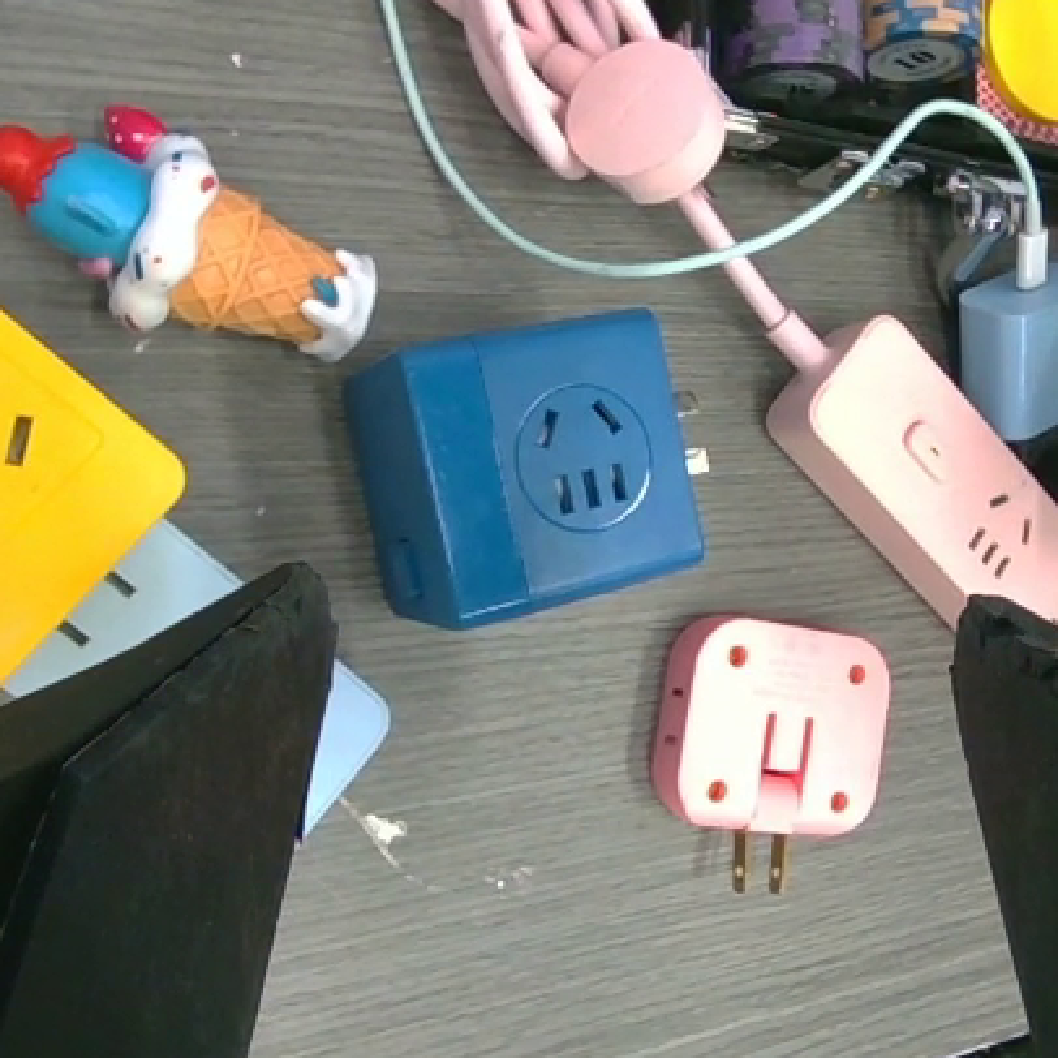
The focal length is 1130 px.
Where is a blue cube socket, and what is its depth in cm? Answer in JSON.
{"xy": [517, 428], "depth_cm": 23.2}
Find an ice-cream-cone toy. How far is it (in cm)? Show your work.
Location: (181, 238)
Endpoints: (118, 319), (217, 175)
Span in the image = √((217 − 118)² + (319 − 175)²) = 175 px
Real span ≈ 3.5 cm
Distance from the camera = focal length × real span / span in the image = 1130 × 3.5 / 175 = 22.6 cm
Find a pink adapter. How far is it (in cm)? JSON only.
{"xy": [777, 689], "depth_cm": 30.8}
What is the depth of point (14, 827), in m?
0.07
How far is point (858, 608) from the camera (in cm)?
34.1
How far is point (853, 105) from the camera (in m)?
0.30
